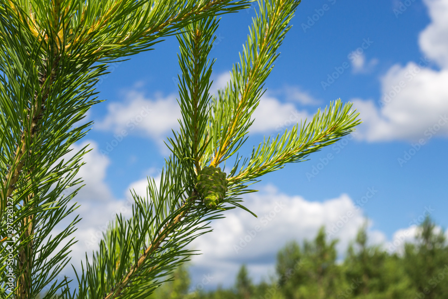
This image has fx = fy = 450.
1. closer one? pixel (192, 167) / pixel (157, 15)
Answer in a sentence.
Of pixel (192, 167) and pixel (157, 15), the one in front from the camera's view is pixel (157, 15).
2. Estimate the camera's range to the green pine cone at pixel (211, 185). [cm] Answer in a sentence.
The green pine cone at pixel (211, 185) lies at roughly 39.0 centimeters from the camera.
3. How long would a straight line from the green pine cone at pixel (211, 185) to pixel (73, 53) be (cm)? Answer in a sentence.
The distance from the green pine cone at pixel (211, 185) to pixel (73, 53) is 15.5 centimeters.
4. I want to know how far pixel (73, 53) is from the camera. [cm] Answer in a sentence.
In this image, the depth of pixel (73, 53) is roughly 34.1 centimeters.
